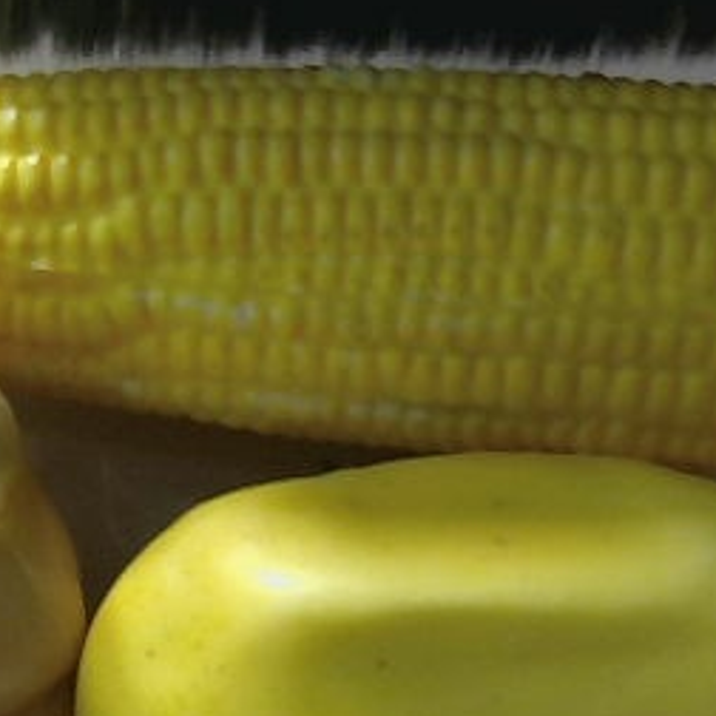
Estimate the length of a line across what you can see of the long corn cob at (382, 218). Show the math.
Physical size ≈ 4.5 cm
Opposite edges: (369, 442), (391, 73)
Size in pixels = √((391 - 369)² + (442 - 73)²) = 370 px
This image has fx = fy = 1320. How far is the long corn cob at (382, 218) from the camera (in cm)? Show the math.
Depth = focal length · physical size / size in pixels = 1320 · 4.5 / 370 = 16.1 cm
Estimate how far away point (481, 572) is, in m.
0.143
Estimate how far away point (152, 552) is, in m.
0.155
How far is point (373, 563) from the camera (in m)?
0.144
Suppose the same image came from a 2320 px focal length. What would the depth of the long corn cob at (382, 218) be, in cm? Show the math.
Depth = focal length · physical size / size in pixels = 2320 · 4.5 / 370 = 28.2 cm
